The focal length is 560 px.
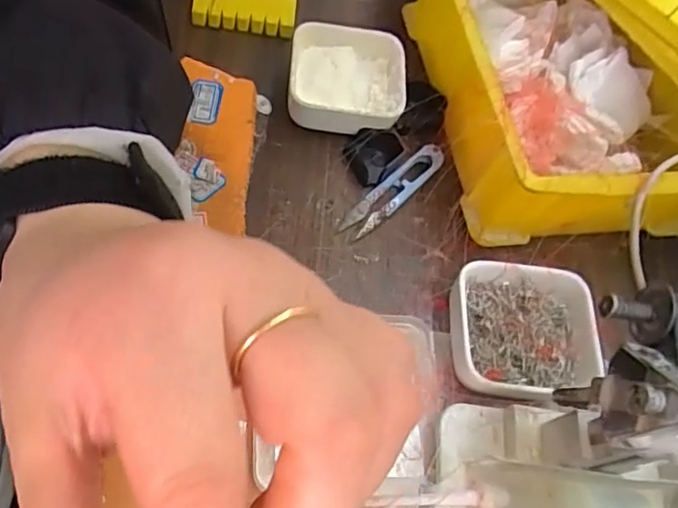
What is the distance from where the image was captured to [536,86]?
1.436ft

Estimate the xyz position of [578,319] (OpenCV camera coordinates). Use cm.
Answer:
(14.6, 4.3, 37.1)

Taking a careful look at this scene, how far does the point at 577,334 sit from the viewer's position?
0.371 meters

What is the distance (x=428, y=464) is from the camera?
0.310 meters

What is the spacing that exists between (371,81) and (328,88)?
4.2 centimetres

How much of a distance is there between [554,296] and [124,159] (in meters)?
0.285

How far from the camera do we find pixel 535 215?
0.387m

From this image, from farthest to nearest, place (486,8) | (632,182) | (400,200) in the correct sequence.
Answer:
1. (486,8)
2. (400,200)
3. (632,182)

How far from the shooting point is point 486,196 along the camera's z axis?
38.6cm

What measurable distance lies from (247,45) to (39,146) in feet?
1.064

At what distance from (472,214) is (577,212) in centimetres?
6.1

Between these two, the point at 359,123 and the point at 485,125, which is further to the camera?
the point at 359,123

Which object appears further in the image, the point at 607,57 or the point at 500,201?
the point at 607,57

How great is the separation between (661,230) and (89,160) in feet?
1.308

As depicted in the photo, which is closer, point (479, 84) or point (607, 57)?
point (479, 84)

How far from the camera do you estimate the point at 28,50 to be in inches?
7.95

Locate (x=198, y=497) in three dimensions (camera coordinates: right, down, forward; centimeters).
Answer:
(-2.4, 4.2, 9.1)

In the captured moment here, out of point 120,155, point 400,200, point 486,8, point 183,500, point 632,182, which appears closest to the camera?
point 183,500

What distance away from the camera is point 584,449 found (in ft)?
0.915

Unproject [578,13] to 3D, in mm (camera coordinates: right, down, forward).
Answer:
(172, -174, 471)

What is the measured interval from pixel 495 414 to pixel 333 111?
9.00 inches

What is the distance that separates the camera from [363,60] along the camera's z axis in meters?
0.465

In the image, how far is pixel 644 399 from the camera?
0.209 meters
